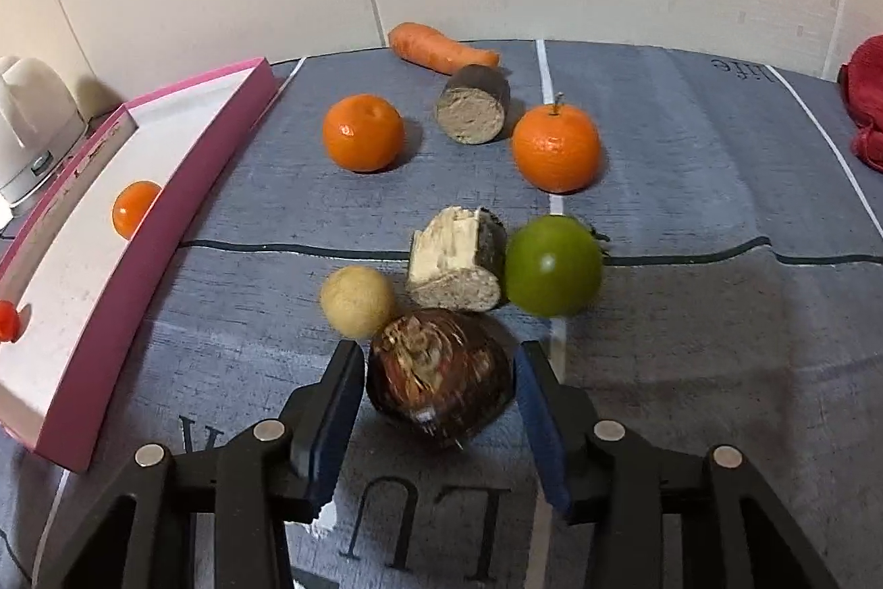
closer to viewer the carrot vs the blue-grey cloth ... blue-grey cloth
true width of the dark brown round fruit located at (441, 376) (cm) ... 4.4
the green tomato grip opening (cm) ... 3.0
